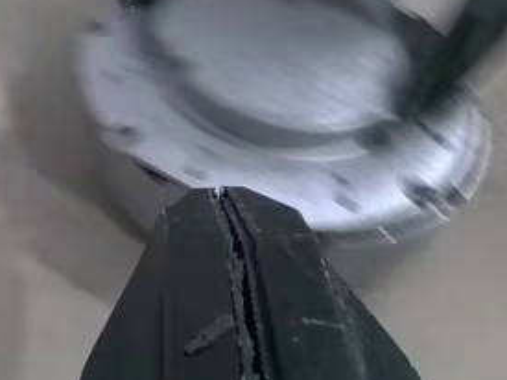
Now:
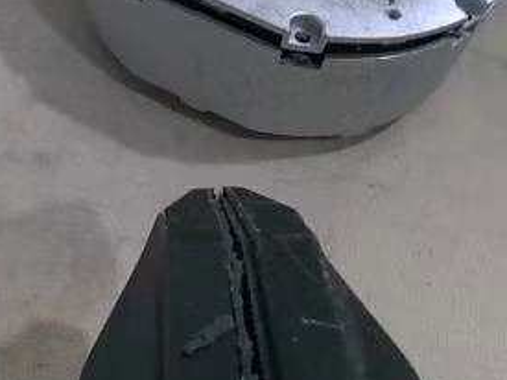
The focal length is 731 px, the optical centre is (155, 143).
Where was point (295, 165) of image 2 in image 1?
hidden
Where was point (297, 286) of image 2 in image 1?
on the gripper
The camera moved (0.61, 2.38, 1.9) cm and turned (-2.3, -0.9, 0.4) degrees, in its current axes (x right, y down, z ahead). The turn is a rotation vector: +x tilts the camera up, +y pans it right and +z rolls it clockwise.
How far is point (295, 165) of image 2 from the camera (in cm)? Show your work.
Same point in image 1: hidden, so can't triangulate
Estimated depth ≈ 14.7 cm
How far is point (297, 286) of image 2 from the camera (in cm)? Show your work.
Same point in image 1: it moves with the camera, so can't triangulate
Estimated depth ≈ 7.1 cm
